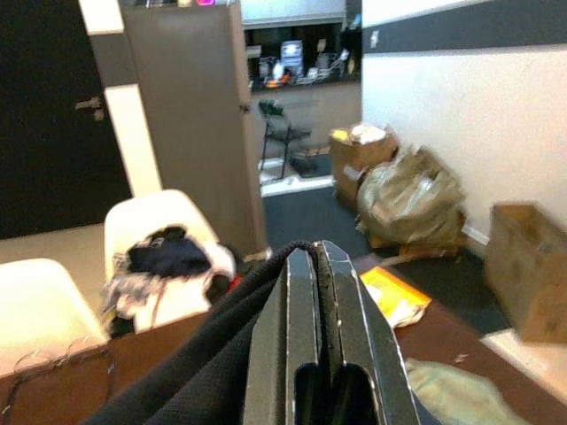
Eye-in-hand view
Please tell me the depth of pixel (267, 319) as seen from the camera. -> 7.9 cm
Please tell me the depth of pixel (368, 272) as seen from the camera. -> 71.3 cm
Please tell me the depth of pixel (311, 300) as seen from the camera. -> 8.0 cm
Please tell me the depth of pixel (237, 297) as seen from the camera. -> 12.1 cm
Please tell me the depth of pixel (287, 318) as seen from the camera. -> 7.6 cm
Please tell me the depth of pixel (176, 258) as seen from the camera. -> 95.1 cm
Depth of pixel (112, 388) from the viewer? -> 52.9 cm
